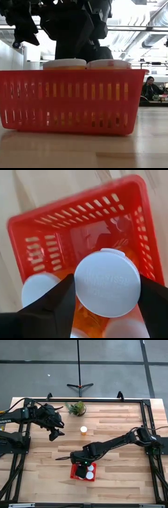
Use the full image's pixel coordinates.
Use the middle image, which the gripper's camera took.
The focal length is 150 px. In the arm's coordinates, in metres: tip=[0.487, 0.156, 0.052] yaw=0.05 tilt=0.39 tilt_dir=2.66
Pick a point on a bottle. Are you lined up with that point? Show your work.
Bottle: at (107, 282)
Going straight down, the gripper lands at: (108, 280)
Gap right in the picture ≈ 0.003 m
Gap up in the picture ≈ 0.004 m
Picture right, in the arm's axes = (cos(yaw), sin(yaw)) = (cos(0.05), sin(0.05)) = (0.999, 0.050)
Picture up, in the arm's axes = (-sin(yaw), cos(yaw)) = (-0.050, 0.999)
Move = gap right · picture right + gap up · picture up = 0.003 · (0.999, 0.050) + 0.004 · (-0.050, 0.999) = (0.003, 0.004) m
Goal = tip + move = (0.487, 0.156) + (0.003, 0.004) = (0.490, 0.160) m
Length of the move = √(0.003² + 0.004²) = 0.005 m
Lined up (within 0.02 m)? 0.005 < 0.02, so yes
